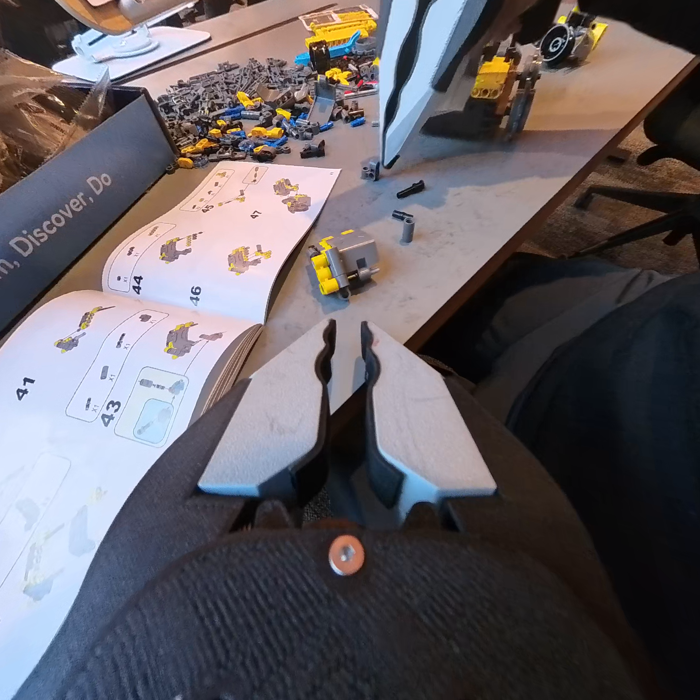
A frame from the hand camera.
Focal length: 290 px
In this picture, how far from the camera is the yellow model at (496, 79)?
250 mm.
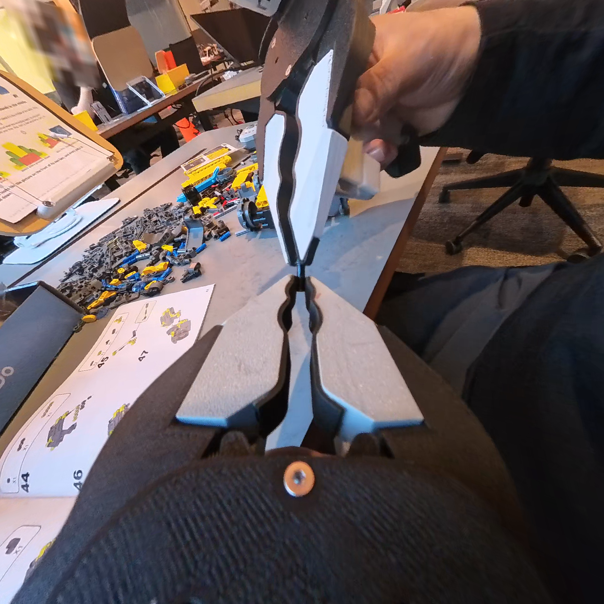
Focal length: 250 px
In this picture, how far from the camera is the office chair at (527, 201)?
1033 mm.
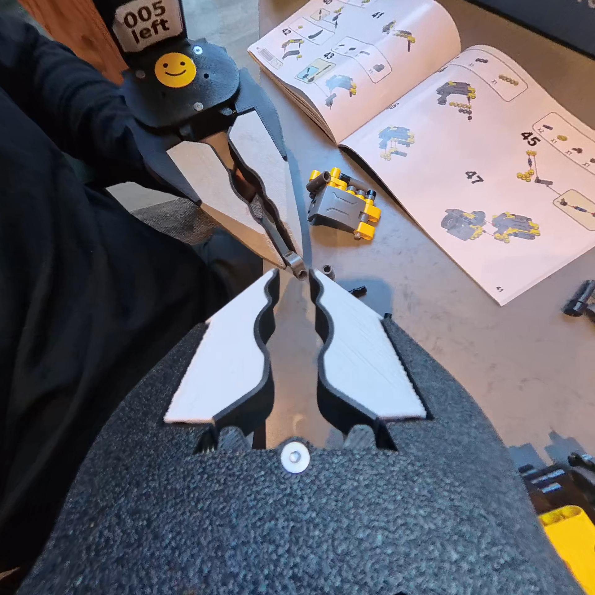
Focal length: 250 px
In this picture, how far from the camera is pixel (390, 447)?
60 mm.
